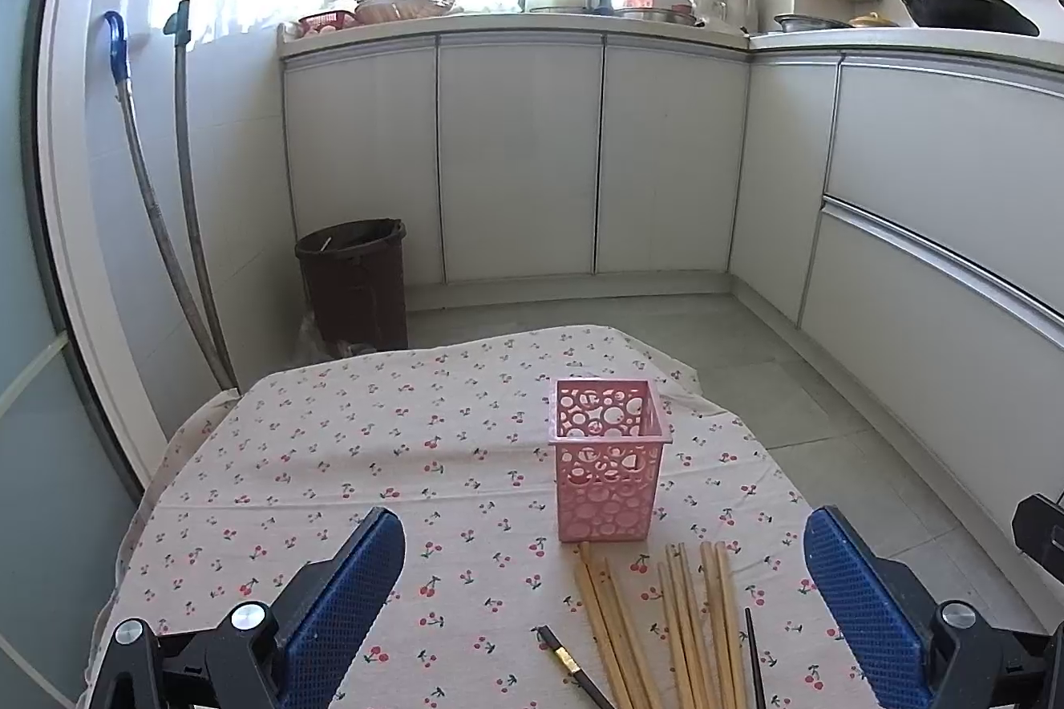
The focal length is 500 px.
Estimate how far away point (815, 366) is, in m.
1.117
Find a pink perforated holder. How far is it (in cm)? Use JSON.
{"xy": [609, 456], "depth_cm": 31.6}
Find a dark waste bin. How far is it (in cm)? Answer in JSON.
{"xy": [357, 282], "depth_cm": 91.3}
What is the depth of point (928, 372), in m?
0.726
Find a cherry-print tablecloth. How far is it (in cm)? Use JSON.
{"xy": [327, 463], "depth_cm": 40.4}
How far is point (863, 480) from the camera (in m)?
0.798
